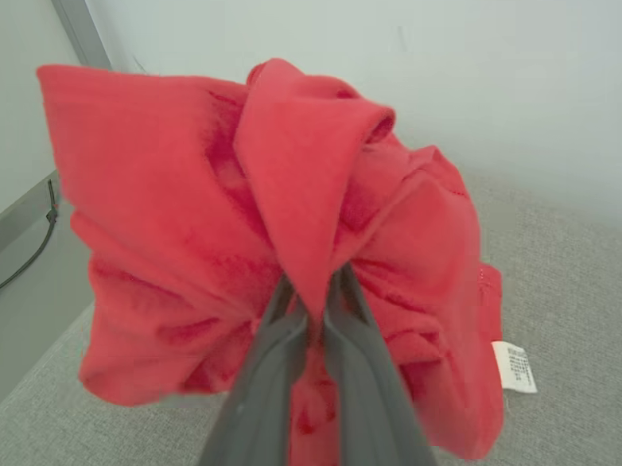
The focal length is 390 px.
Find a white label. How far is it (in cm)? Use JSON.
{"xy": [511, 358], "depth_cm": 21.1}
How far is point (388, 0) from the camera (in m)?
0.39
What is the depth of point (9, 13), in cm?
48.4
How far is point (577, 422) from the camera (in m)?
0.19
